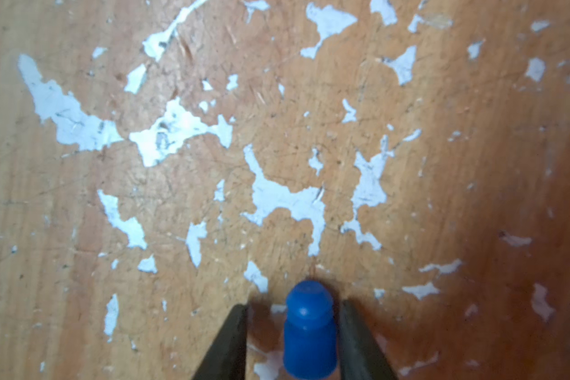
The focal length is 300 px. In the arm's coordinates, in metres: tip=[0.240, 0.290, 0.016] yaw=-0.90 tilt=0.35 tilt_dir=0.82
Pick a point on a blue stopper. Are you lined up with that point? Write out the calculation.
Blue stopper: at (310, 325)
Spot straight below the gripper: (295, 319)
Error right in the picture ~ 0.005 m
Error up in the picture ~ 0.005 m
Picture right, in the arm's axes = (cos(yaw), sin(yaw)) = (cos(-0.90), sin(-0.90)) = (0.622, -0.783)
Picture up, in the arm's axes = (-sin(yaw), cos(yaw)) = (0.783, 0.622)
Move = error right * picture right + error up * picture up = 0.005 * (0.622, -0.783) + 0.005 * (0.783, 0.622) = (0.007, -0.001) m
New position = tip + move = (0.240, 0.290) + (0.007, -0.001) = (0.247, 0.289) m
Distance to move = sqrt(0.007**2 + (-0.001)**2) = 0.007 m
Lined up (within 0.02 m)? 0.007 < 0.02, so yes
